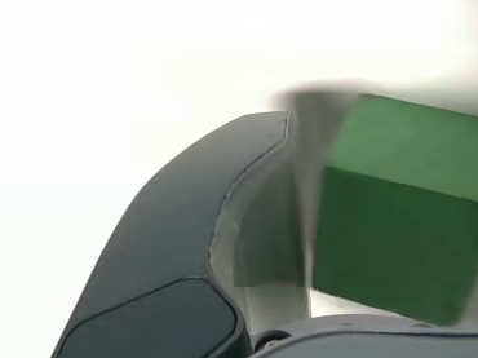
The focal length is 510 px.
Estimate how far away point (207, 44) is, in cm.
15.2
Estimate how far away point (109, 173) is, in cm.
19.6
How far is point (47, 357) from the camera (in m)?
0.30
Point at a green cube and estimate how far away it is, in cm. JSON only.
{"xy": [415, 191], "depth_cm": 10.8}
